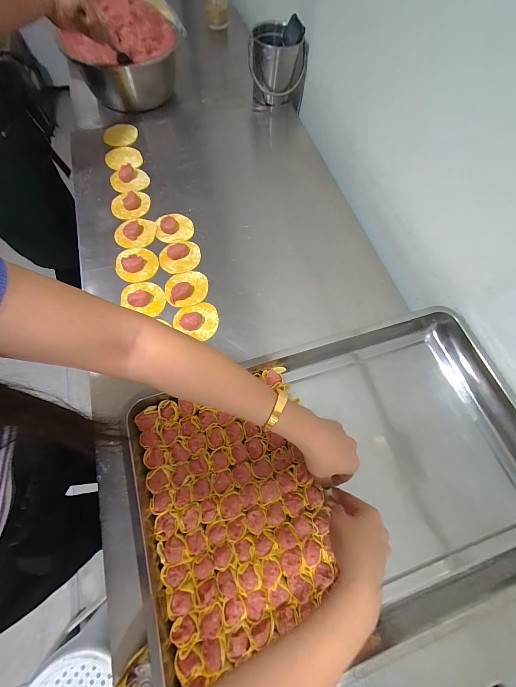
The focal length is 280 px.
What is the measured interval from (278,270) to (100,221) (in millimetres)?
413

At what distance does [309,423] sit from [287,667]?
19.1 cm

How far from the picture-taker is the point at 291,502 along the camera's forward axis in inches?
15.57

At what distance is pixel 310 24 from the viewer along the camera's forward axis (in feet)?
2.111

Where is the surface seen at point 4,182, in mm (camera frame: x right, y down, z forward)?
(-596, -380, 650)

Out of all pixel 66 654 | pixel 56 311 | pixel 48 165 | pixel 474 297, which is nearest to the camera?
pixel 56 311

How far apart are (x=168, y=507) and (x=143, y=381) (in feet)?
0.712

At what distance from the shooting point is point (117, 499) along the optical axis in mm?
418

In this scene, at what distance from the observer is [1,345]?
20.0cm

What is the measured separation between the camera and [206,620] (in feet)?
1.133

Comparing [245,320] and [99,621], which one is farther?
[99,621]

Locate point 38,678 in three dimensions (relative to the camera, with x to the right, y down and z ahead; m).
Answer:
(-0.453, 0.690, 0.589)

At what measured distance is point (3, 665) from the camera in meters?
0.909

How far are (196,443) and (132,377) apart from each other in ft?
0.596

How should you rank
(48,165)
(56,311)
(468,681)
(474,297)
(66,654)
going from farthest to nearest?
(48,165) > (66,654) > (474,297) > (468,681) > (56,311)

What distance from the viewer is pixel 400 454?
491 millimetres

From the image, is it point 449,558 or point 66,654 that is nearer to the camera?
point 449,558

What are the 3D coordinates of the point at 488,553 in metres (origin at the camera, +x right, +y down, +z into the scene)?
(0.324, 0.294, 0.405)

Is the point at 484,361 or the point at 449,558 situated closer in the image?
the point at 449,558

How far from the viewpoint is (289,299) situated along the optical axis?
21.78 inches

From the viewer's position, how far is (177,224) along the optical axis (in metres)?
0.621

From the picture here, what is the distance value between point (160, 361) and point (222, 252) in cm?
38.8

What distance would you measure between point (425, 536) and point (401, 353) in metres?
0.287
